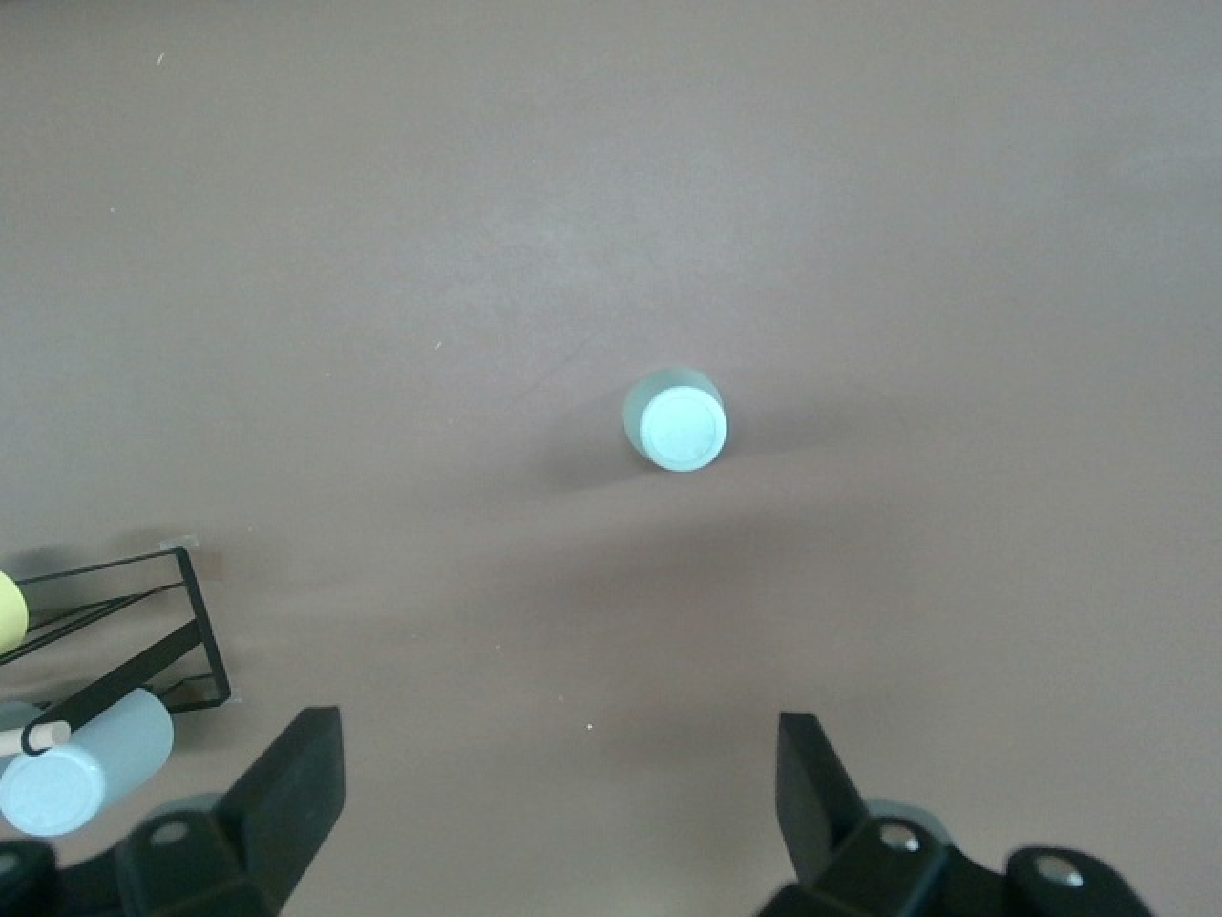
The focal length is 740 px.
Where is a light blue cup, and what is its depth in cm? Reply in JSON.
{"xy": [52, 791], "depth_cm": 43.6}
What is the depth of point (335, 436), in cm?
56.6
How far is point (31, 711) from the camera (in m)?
0.489
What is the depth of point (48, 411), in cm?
56.2
